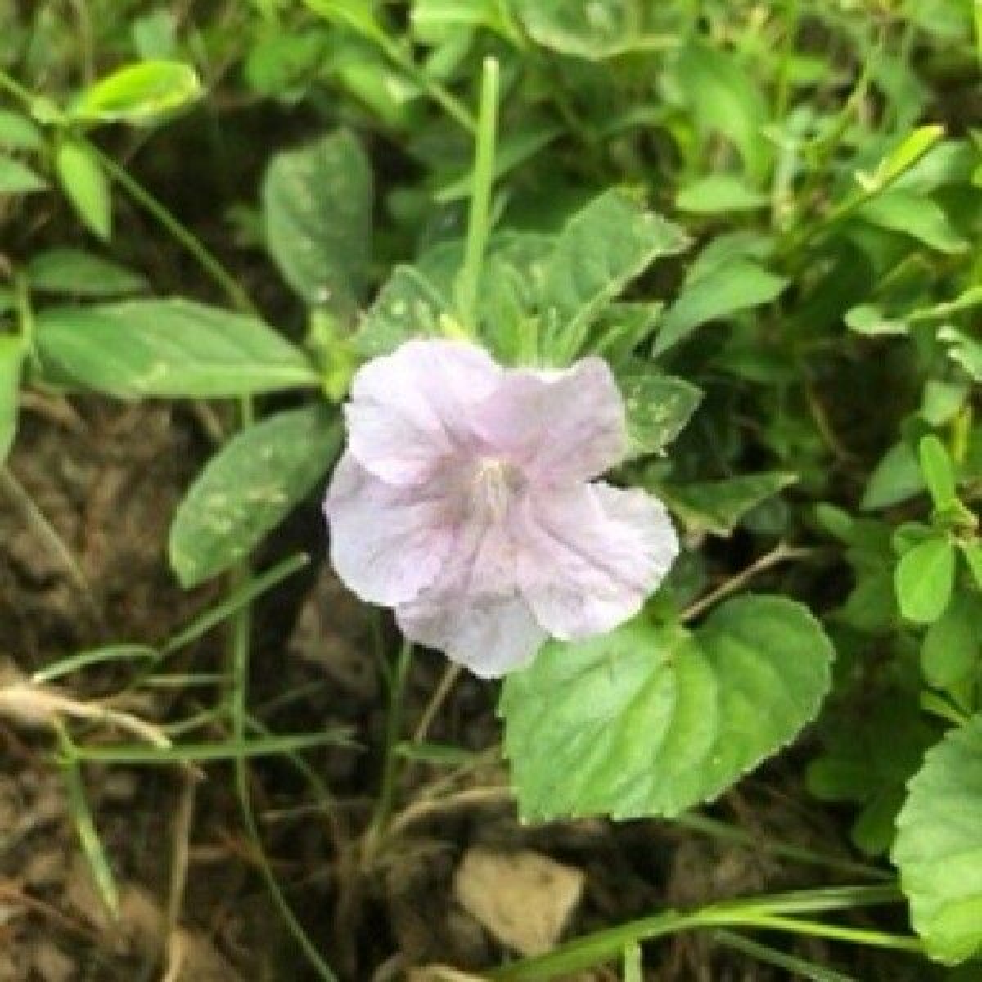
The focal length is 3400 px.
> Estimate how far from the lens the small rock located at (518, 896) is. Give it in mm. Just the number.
482
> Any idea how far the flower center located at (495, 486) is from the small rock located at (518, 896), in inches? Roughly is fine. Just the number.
3
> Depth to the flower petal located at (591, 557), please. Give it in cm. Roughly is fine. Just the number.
43
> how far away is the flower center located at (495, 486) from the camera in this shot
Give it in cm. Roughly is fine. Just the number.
43
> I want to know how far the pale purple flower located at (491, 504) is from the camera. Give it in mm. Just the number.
433
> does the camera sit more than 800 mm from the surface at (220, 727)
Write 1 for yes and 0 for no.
0
